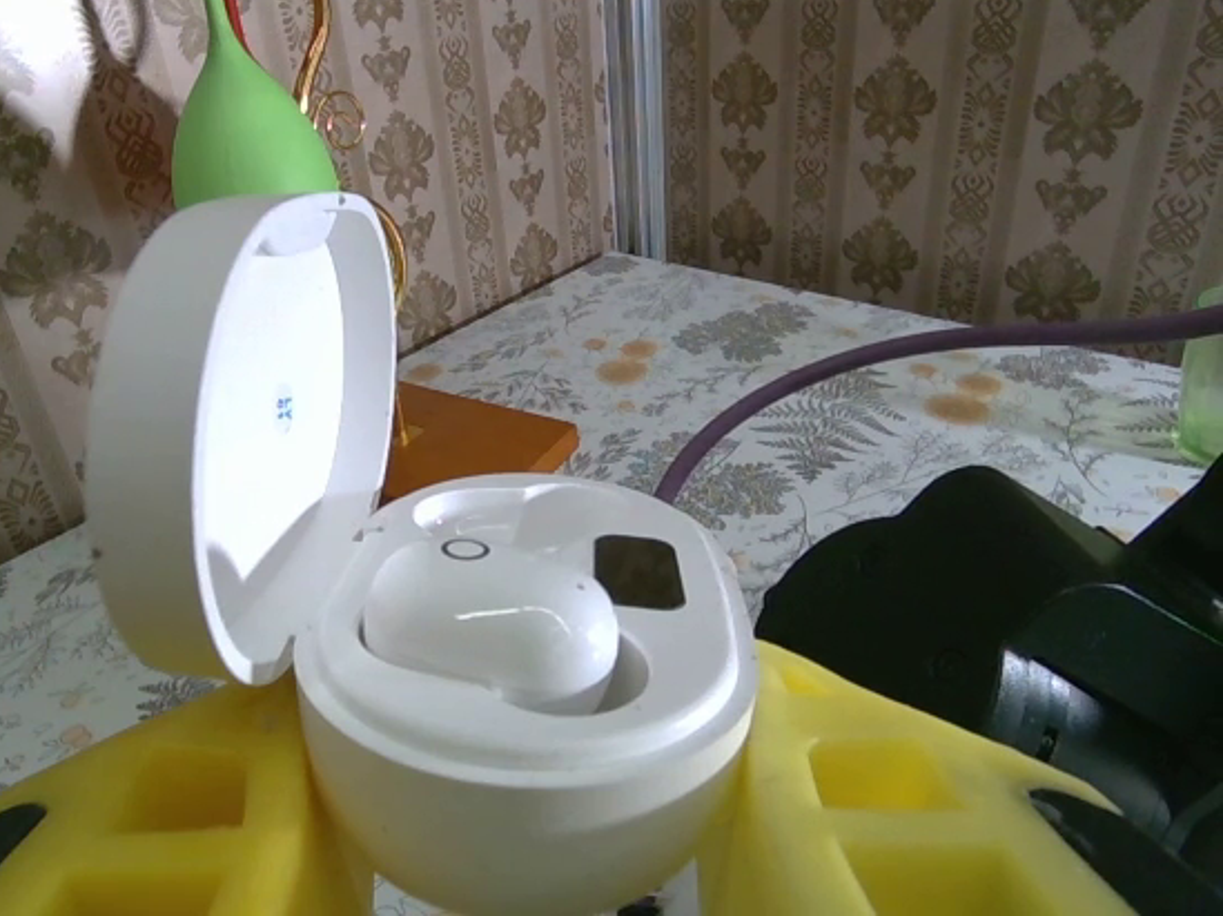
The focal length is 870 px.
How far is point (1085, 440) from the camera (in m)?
0.538
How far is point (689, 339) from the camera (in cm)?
71.9
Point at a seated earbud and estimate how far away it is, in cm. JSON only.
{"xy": [506, 620], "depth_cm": 7.1}
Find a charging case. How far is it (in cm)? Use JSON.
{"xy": [246, 391], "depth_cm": 8.6}
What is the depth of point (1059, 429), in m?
0.551
